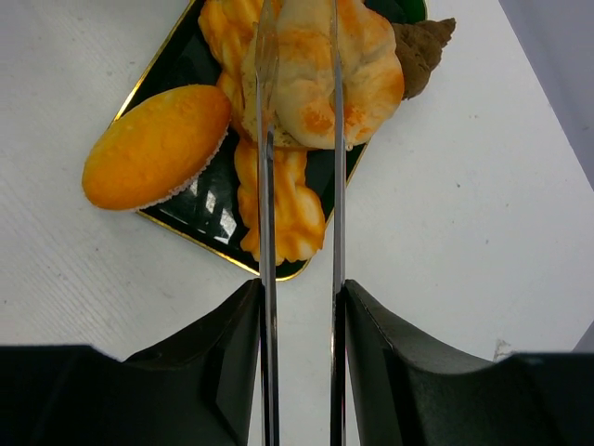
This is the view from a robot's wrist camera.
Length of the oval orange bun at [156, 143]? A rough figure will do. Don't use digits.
One hundred thirteen millimetres.
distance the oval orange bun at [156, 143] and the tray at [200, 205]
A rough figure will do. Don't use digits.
Seventy-three millimetres.
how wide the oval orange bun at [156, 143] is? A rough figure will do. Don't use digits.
Sixty millimetres.
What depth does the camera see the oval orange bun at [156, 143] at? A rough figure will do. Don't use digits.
Two hundred thirty-three millimetres.
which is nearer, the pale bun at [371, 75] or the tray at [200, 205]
The pale bun.
